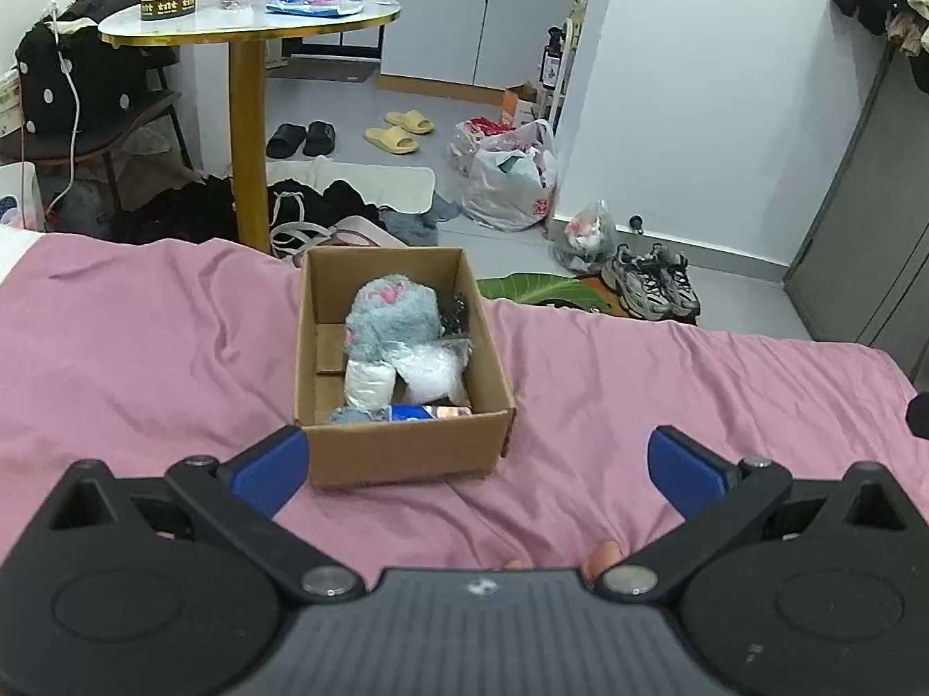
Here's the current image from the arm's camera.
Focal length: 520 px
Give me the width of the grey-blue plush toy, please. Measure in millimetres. ~86 mm
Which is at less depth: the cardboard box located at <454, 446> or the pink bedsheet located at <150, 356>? The cardboard box
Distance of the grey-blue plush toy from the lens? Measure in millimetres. ~440 mm
